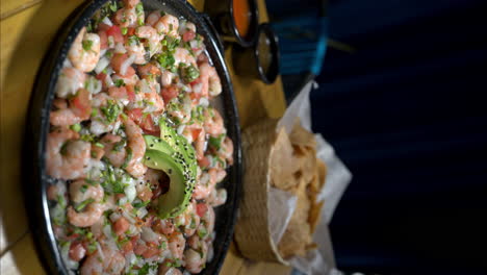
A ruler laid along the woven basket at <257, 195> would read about 156 mm.
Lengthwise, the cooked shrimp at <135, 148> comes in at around 50 mm.
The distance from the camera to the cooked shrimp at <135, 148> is 551 mm.
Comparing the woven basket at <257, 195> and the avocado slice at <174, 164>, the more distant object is the woven basket.
